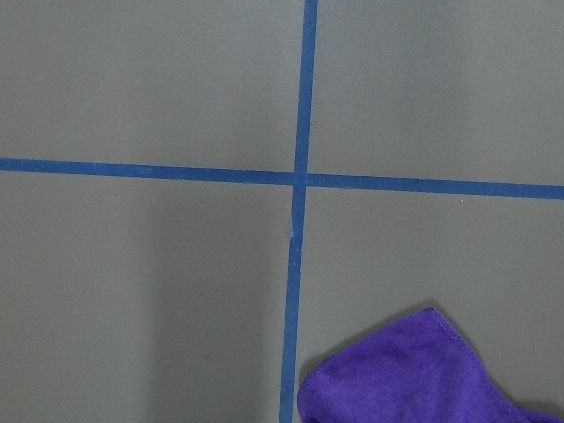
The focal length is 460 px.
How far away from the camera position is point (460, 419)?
0.319 metres

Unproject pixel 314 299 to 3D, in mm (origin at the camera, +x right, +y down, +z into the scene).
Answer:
(25, 66, 350)

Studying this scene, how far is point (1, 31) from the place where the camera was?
0.372 meters

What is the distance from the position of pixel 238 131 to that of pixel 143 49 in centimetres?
10.0

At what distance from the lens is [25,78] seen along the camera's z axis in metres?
0.370

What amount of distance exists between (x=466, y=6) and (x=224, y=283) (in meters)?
0.278

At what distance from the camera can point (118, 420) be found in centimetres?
36.0

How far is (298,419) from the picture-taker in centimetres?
35.2

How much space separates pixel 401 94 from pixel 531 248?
0.148 metres

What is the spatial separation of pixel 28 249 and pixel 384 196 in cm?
28.0

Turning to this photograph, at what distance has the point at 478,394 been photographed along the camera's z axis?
327 mm

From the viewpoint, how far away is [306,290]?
350mm

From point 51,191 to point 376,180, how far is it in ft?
0.831

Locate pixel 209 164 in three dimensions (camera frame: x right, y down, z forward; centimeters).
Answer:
(-5.6, -3.6, 35.6)

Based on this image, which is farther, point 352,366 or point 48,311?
point 48,311

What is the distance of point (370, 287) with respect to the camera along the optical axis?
347mm

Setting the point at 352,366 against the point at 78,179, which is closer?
the point at 352,366

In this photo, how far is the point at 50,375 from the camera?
1.196 ft

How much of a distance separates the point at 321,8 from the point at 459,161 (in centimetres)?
15.7

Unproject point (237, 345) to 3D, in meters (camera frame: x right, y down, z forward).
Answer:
(-0.034, 0.101, 0.354)
